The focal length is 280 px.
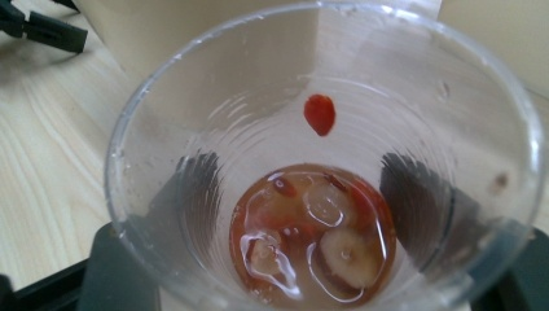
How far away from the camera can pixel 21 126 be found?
0.690 ft

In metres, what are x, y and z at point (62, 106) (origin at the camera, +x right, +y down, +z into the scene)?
(-0.166, -0.038, 0.219)

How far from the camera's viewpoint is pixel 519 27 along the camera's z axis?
6.58 inches

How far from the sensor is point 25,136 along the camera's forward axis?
0.203 meters

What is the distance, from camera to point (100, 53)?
0.258 m

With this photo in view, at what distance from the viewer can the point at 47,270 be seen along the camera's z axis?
0.461ft

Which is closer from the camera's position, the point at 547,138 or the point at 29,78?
the point at 547,138

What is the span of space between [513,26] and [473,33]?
2.3cm

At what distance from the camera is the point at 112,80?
231 mm

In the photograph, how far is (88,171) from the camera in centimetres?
17.7

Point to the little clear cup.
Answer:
(324, 161)

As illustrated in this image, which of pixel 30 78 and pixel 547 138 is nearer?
pixel 547 138

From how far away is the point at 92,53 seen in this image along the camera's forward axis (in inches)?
10.24

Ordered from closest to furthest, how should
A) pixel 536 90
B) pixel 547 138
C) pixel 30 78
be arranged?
1. pixel 547 138
2. pixel 536 90
3. pixel 30 78

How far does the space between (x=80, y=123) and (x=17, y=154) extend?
0.044m

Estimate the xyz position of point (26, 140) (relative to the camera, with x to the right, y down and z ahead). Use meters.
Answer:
(-0.177, -0.010, 0.200)

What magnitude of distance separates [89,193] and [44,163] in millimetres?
50

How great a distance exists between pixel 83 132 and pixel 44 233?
0.245ft
